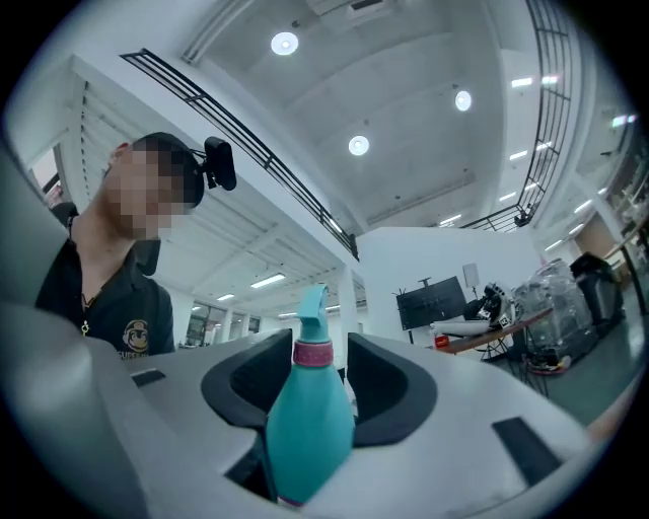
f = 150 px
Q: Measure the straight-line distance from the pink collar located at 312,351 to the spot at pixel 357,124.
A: ~462cm
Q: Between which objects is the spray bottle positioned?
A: The spray bottle is between the two dark jaws of the gripper.
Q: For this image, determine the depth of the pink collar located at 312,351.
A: ~9cm
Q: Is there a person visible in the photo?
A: Yes, there is.
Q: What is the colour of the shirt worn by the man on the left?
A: The man's shirt is black.
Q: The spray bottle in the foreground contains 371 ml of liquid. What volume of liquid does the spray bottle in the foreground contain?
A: 371 ml
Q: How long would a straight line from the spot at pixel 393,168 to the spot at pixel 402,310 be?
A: ~394cm
